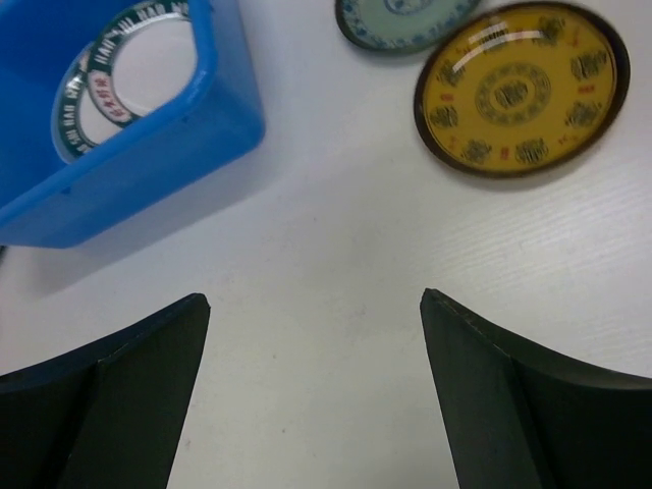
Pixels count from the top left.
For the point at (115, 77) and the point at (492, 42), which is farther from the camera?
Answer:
The point at (115, 77).
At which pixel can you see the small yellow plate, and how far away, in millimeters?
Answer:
(522, 87), 315 mm
